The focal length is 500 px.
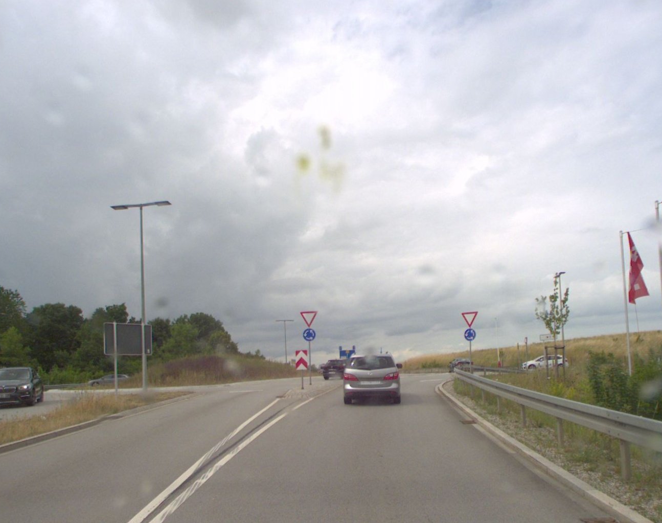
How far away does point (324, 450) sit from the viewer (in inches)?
305

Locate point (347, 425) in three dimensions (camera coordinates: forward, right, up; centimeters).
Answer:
(1052, 37, -355)

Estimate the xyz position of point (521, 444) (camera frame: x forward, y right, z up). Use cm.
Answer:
(771, 305, -288)

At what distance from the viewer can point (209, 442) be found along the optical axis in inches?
336

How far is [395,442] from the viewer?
839 centimetres

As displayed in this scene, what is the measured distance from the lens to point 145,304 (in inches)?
806

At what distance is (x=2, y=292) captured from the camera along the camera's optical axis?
74.0 metres

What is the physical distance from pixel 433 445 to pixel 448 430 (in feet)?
6.06

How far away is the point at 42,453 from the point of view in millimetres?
7602

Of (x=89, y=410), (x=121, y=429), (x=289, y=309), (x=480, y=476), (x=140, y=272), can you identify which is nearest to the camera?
(x=480, y=476)

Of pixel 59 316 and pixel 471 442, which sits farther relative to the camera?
pixel 59 316

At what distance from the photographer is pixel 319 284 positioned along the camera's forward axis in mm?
22117

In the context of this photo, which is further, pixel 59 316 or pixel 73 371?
pixel 59 316

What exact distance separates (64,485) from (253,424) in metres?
5.61

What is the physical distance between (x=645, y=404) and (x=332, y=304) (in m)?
12.3

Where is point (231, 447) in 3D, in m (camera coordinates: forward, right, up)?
(8.07, -1.72, -3.13)

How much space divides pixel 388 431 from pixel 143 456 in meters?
4.76

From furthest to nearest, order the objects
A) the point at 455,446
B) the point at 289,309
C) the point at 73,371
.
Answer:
the point at 73,371, the point at 289,309, the point at 455,446

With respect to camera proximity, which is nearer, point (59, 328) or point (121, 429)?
point (121, 429)

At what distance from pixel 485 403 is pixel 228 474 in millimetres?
8998

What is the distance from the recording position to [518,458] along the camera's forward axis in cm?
697

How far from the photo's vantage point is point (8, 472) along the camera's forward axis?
6.29 m

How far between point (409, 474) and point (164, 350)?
69569mm
